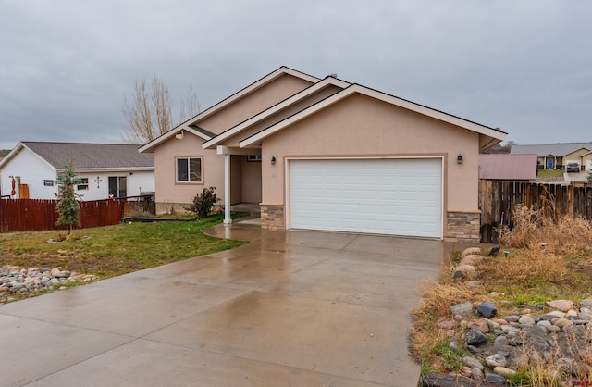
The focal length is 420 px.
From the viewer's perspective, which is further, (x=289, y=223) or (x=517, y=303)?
(x=289, y=223)

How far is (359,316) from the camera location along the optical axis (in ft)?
19.8

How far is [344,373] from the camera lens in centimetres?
429

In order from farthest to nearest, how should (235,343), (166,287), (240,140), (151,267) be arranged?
(240,140) > (151,267) > (166,287) > (235,343)

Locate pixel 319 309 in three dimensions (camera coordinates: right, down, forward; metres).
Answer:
(0.36, 1.75, 6.33)

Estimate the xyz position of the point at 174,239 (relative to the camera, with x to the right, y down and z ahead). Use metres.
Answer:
(-3.84, 1.44, 13.25)

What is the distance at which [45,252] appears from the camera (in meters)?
11.7

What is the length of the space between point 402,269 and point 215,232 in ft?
23.8

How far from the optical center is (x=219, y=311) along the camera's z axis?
6.25 m

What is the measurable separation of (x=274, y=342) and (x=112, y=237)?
10.7 m

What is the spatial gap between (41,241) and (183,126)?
8.11 m

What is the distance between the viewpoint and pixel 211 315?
6094 millimetres

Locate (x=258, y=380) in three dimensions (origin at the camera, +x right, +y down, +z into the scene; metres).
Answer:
(-0.37, 1.84, 4.15)

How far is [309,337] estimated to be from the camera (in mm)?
5234

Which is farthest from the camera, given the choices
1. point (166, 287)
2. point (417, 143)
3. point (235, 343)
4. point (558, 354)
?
point (417, 143)

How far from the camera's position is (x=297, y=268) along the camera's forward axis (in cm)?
902

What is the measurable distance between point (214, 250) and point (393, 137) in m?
6.32

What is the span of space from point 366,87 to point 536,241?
20.8 ft

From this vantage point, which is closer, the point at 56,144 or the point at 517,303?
the point at 517,303

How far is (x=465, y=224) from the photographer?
12.2 m

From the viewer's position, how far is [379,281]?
7980 millimetres

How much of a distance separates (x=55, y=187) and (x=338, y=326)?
92.6 ft

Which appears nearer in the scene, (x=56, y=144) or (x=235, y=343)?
(x=235, y=343)
